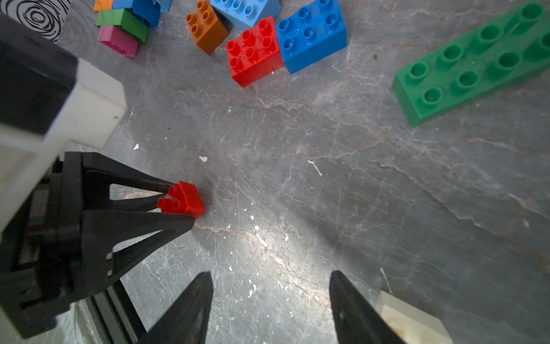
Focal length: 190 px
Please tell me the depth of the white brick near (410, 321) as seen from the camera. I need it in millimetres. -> 105 millimetres
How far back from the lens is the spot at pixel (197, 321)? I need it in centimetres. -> 7.9 centimetres
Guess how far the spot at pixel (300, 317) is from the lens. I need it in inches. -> 5.8 inches
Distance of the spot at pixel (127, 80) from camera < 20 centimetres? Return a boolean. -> false
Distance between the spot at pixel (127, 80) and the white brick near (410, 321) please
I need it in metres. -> 0.380 metres
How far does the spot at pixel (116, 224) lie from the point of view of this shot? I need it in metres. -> 0.122 metres
